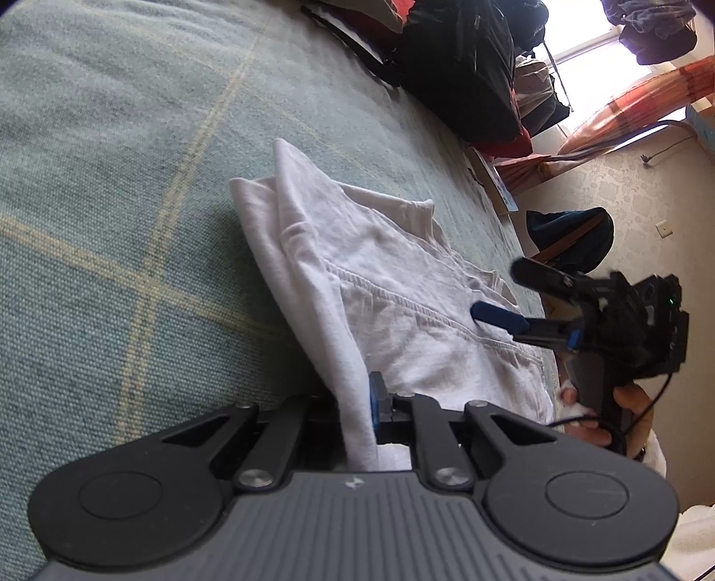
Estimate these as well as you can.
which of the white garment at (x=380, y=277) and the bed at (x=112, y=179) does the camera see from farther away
The white garment lies farther out.

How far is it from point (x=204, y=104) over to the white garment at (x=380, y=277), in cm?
~13.2cm

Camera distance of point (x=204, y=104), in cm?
The depth is 13.6cm.

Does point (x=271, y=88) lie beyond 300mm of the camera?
no

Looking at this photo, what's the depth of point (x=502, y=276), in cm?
Around 45.2cm.

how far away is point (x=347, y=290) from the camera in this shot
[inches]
Its depth is about 6.1in.

